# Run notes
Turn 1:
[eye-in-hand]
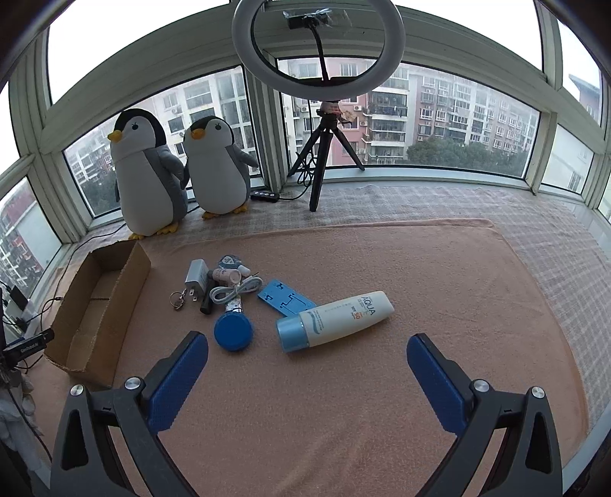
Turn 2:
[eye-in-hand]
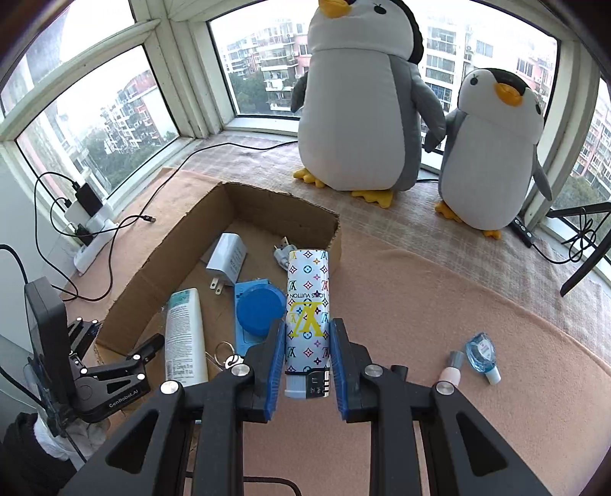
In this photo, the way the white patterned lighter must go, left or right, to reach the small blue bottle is right.
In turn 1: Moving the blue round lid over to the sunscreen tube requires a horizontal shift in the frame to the right.
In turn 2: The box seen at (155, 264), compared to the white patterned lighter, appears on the left side in the image.
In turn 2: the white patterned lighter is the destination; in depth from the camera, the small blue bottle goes closer
